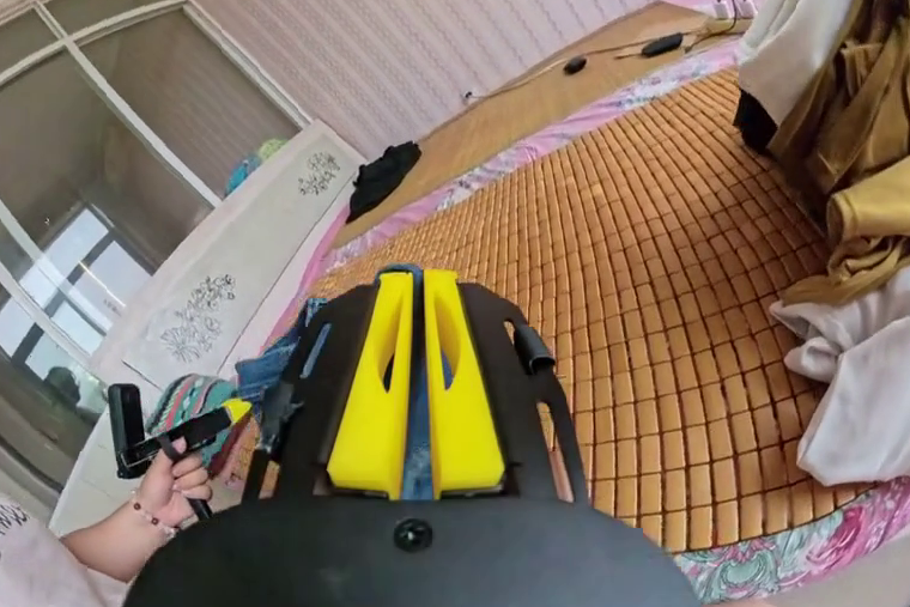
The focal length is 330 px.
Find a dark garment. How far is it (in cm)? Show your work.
Position in the image: (375, 182)
Edges: (349, 204), (415, 143)
Apparent size = sqrt((415 - 349)^2 + (204 - 143)^2) = 90 px
Actual size: about 50.9 cm
Depth = focal length * actual size / apparent size = 330 * 50.9 / 90 = 186.6 cm
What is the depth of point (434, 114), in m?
1.918
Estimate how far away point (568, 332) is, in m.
0.458
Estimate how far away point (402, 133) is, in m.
2.044
